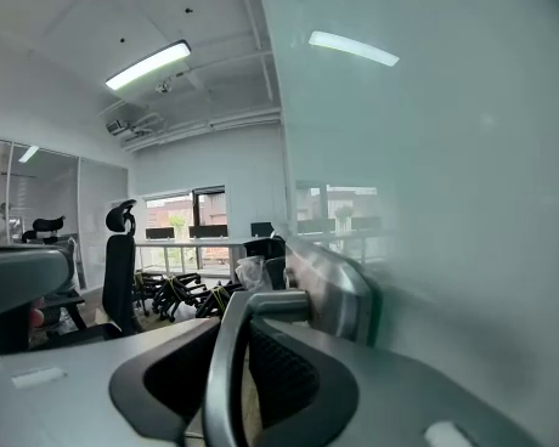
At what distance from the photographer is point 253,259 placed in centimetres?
147.7

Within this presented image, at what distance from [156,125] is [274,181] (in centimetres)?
290.4

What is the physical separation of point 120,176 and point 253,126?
317.8 centimetres

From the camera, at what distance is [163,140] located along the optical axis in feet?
10.66

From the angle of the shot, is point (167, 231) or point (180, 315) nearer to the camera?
point (180, 315)

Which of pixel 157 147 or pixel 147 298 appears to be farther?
pixel 157 147

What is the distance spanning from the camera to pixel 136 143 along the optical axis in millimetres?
3159

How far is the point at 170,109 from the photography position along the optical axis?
128.24 inches

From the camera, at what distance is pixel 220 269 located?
3685 millimetres

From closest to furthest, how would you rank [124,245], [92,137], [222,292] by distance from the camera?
[124,245] → [222,292] → [92,137]

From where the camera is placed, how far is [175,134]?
10.369 feet

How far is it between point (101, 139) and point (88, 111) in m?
0.66

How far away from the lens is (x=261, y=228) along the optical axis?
10.711 ft

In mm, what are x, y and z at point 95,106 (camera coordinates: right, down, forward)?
(-3550, -2506, 2202)

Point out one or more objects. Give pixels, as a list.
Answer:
- door [438,165]
- curved handle [222,401]

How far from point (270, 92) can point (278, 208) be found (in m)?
2.02

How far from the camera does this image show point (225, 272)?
11.630 feet

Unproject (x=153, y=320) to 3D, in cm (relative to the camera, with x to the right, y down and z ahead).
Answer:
(-144.5, 115.6, 167.4)
